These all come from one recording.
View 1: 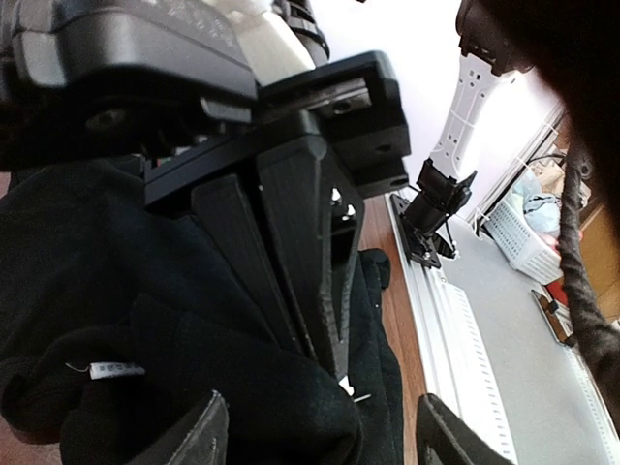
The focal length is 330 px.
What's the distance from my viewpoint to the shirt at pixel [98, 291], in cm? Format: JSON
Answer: {"estimate_cm": 21.1}
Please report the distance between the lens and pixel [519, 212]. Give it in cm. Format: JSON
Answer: {"estimate_cm": 71.8}
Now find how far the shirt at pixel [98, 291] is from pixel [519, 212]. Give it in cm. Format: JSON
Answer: {"estimate_cm": 85.6}
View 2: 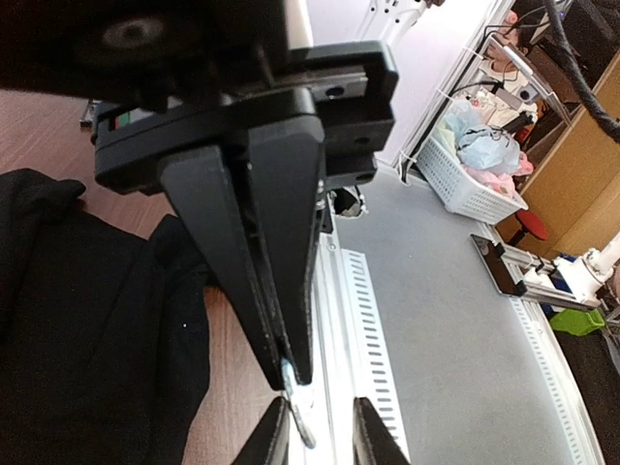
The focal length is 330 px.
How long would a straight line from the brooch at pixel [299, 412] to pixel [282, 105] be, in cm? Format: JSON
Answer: {"estimate_cm": 8.9}
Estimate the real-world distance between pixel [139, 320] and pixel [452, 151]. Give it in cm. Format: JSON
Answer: {"estimate_cm": 68.8}
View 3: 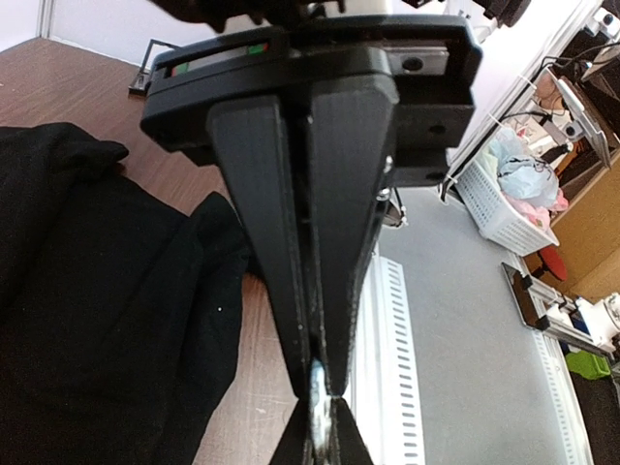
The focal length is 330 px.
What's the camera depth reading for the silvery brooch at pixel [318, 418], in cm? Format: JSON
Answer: {"estimate_cm": 7.3}
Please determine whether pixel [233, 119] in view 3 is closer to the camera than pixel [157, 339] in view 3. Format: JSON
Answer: {"estimate": true}
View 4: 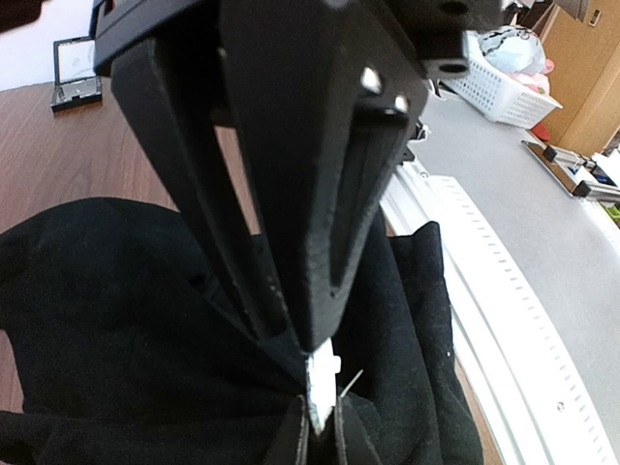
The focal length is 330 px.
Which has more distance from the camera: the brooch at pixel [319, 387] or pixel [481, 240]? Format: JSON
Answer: {"estimate": "pixel [481, 240]"}
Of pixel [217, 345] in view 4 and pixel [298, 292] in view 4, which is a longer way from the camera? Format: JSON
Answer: {"estimate": "pixel [217, 345] in view 4"}
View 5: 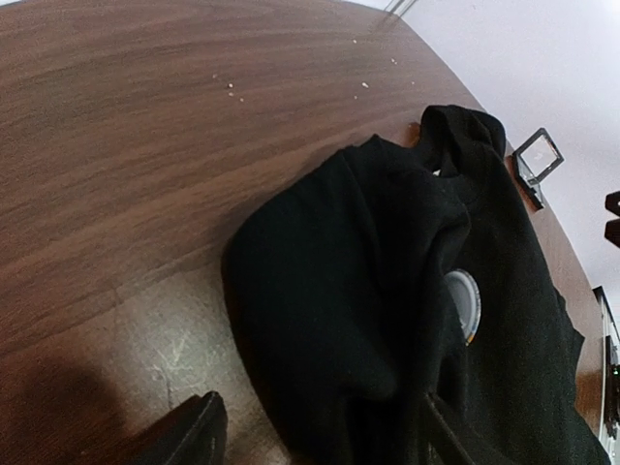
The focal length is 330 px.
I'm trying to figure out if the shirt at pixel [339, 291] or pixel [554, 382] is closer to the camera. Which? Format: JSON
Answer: {"estimate": "shirt at pixel [339, 291]"}
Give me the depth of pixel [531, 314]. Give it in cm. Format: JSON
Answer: {"estimate_cm": 18.6}
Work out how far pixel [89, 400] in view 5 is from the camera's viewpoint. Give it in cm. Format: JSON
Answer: {"estimate_cm": 8.0}
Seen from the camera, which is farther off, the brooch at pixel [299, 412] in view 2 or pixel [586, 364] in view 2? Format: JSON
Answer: {"estimate": "pixel [586, 364] in view 2"}
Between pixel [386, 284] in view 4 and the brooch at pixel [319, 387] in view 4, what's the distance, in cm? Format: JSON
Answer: {"estimate_cm": 10.4}
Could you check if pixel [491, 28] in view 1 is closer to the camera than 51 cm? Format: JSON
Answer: {"estimate": true}
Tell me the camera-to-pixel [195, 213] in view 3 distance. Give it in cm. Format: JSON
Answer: {"estimate_cm": 28.9}
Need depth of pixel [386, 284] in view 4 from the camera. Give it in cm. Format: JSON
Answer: {"estimate_cm": 17.9}
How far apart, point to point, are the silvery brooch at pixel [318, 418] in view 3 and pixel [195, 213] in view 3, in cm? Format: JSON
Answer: {"estimate_cm": 25.5}
